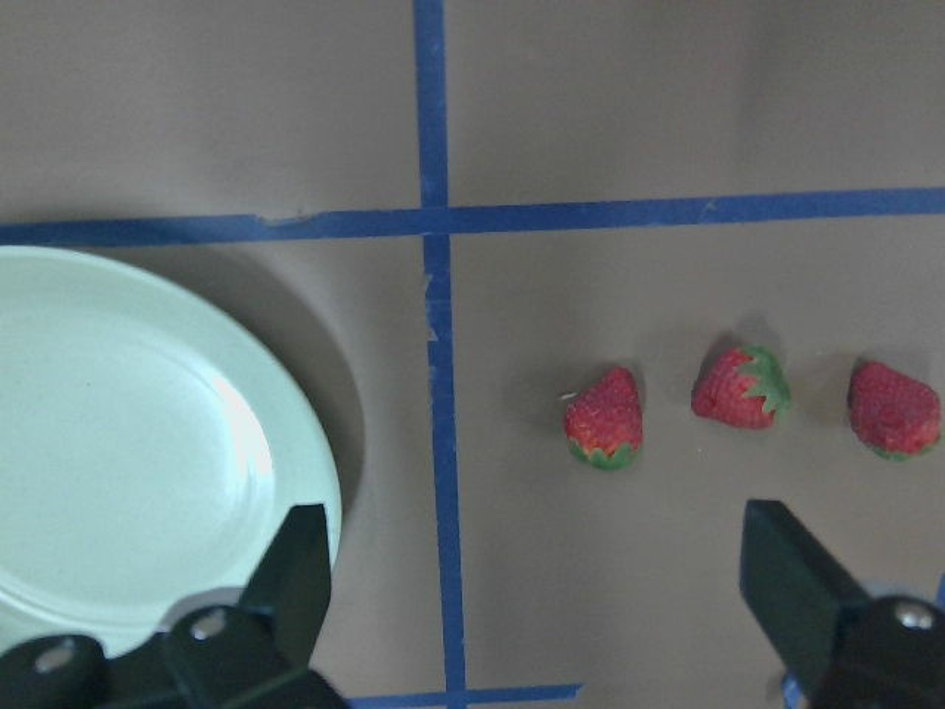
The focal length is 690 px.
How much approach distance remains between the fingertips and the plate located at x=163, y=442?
10.5 centimeters
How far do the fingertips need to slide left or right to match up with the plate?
13.9 centimeters to the left
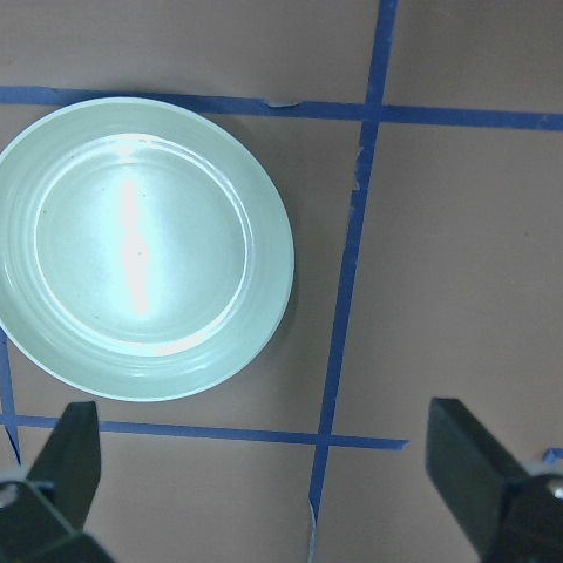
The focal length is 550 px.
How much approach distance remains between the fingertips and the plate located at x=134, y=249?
20.1 centimeters
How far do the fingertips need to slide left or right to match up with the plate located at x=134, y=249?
7.3 centimeters to the left
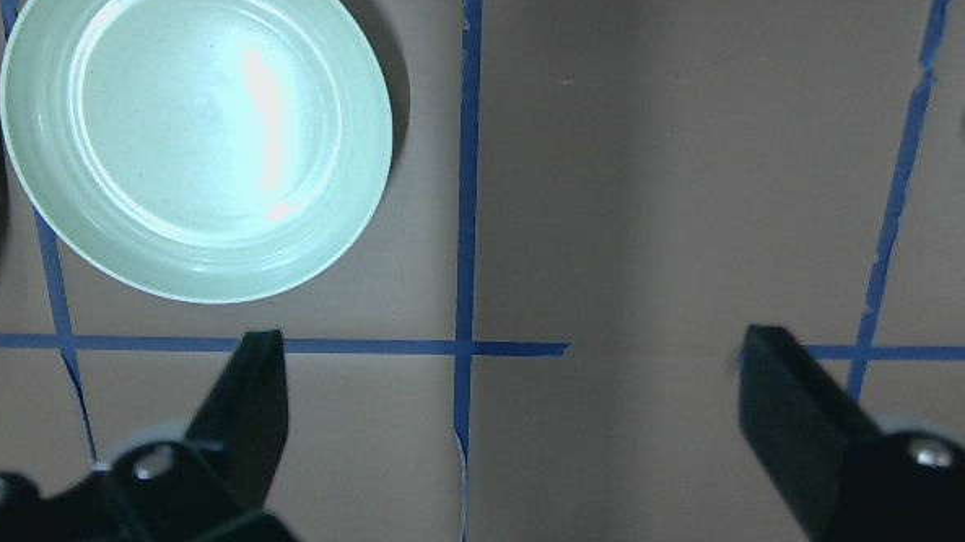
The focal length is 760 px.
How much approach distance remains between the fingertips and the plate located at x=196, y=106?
24.6 centimeters
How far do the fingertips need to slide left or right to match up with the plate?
15.4 centimeters to the left
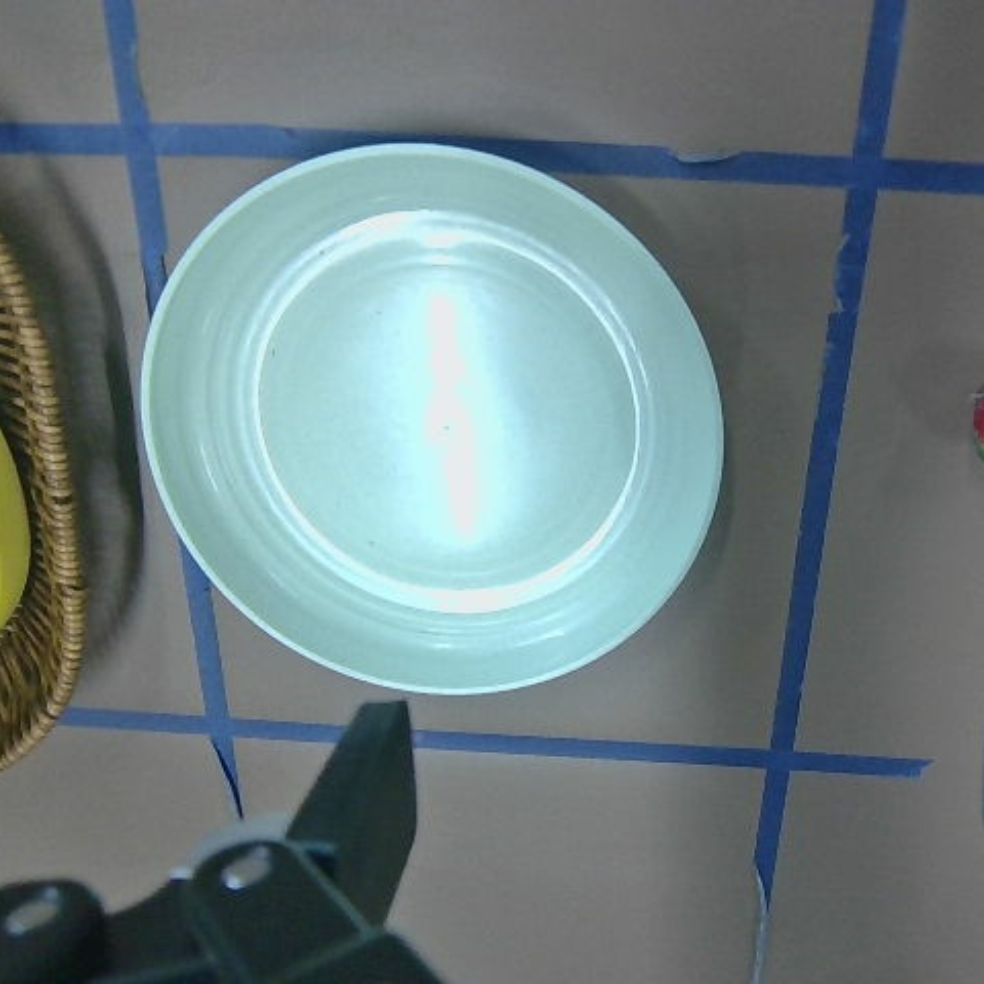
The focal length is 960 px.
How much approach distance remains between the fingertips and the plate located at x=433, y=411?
18.9 centimeters
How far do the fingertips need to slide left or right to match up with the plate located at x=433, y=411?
8.5 centimeters to the left
